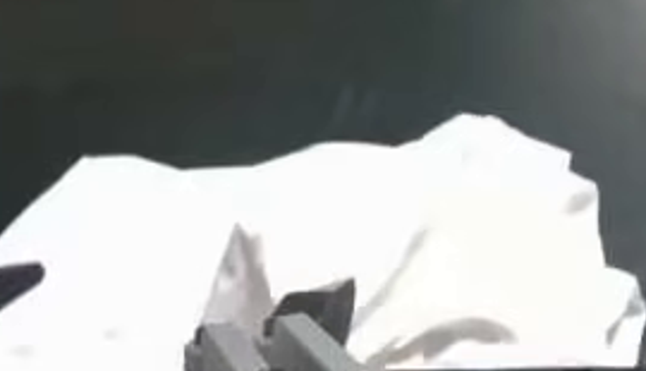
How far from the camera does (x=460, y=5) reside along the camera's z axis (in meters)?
0.53

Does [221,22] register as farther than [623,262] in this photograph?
Yes

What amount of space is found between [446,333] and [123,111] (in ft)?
1.10

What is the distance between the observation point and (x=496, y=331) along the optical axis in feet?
0.93

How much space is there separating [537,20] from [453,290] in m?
0.26

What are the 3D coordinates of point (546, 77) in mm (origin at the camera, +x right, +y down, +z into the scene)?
(130, -62, 442)

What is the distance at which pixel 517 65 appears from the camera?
459mm

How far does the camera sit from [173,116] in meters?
0.53

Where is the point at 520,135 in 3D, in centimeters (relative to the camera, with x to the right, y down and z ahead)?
(9.7, -2.4, 37.8)

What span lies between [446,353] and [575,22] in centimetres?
27.3

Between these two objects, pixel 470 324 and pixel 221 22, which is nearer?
pixel 470 324

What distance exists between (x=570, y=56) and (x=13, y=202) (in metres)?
0.34

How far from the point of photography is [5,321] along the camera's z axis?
1.180 ft

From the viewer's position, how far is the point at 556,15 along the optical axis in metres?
0.48

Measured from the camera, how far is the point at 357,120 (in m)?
0.47

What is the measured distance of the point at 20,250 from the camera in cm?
40.0
